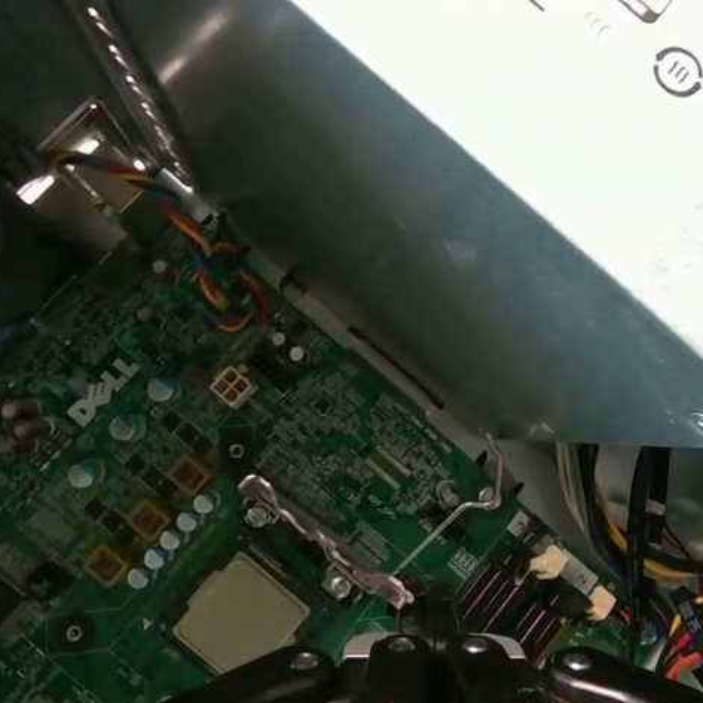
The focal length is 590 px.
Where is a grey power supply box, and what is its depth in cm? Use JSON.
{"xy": [543, 222], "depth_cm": 6.9}
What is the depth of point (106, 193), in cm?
17.6
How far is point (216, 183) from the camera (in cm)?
18.4
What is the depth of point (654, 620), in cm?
19.5
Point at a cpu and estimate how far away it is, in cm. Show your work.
Location: (238, 611)
Edges: (202, 659), (278, 580)
Size in the image = sqrt((278 - 202)^2 + (659 - 580)^2) = 110 px
True size ≈ 3.4 cm
Distance from the camera = focal length * true size / size in the image = 590 * 3.4 / 110 = 18.2 cm
